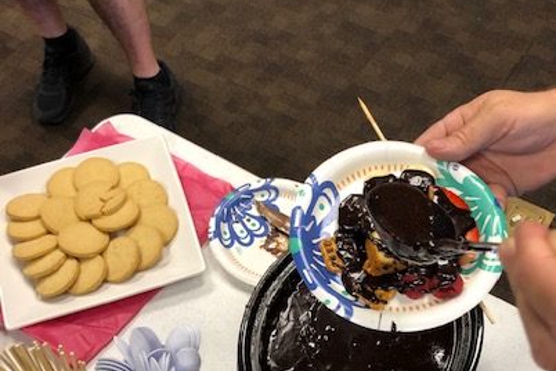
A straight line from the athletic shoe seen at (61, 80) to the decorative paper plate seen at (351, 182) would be 122 centimeters long.
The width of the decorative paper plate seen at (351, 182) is 22 centimeters.
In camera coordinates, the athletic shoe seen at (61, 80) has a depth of 202 centimeters.
